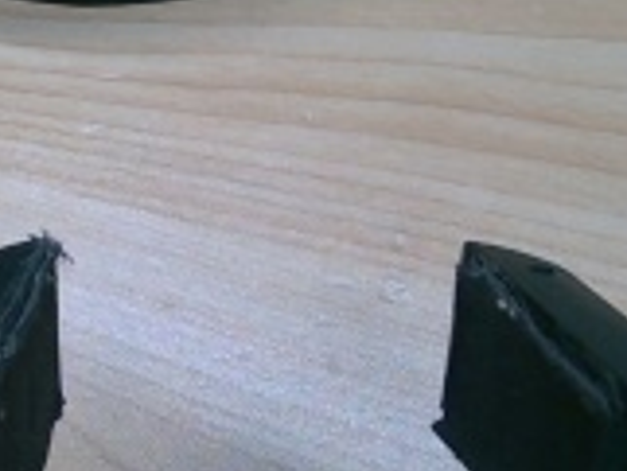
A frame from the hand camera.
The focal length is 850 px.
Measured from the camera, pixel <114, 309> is 141 millimetres away.
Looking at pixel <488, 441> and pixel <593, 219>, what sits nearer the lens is pixel <488, 441>.
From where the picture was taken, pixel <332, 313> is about 143 millimetres away.
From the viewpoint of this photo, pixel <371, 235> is 152 millimetres away.
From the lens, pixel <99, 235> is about 150 millimetres away.
